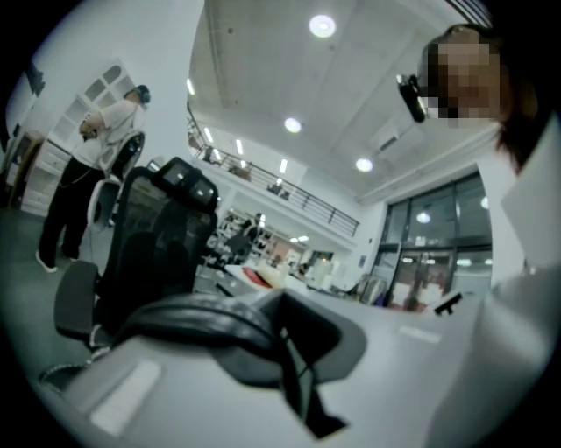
What is the distance between the spot at (210,122) and the spot at (307,158), measured point to point (cm)? That's roughly 445 centimetres.
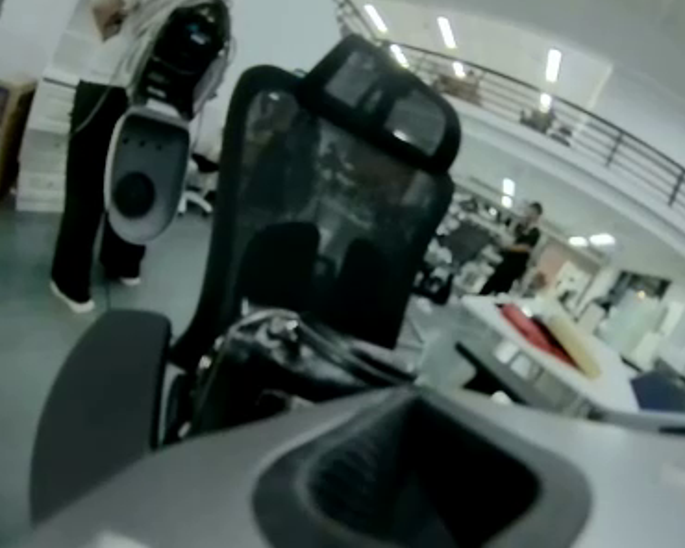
What is the distance between the spot at (504,130) and the spot at (600,184), measured point to point (cm)? That's roughly 164 centimetres.
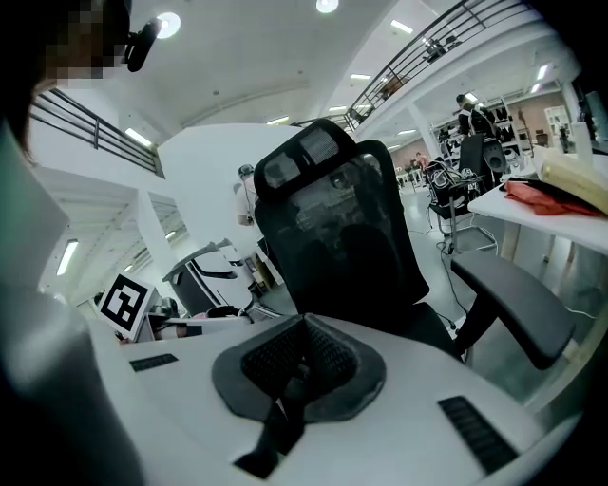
What is the distance between the spot at (236,223) and the backrest at (342,238), measured point to point (cm)? That's roughly 229 centimetres.
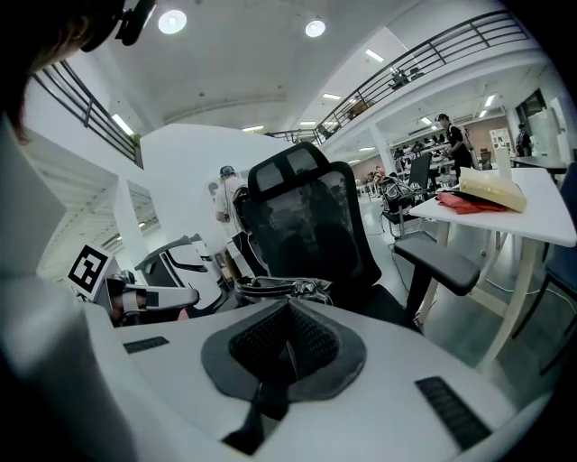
What is the distance between the spot at (394,190) and the spot at (242,239), measured point to point (cm)? That's roughly 154 centimetres.
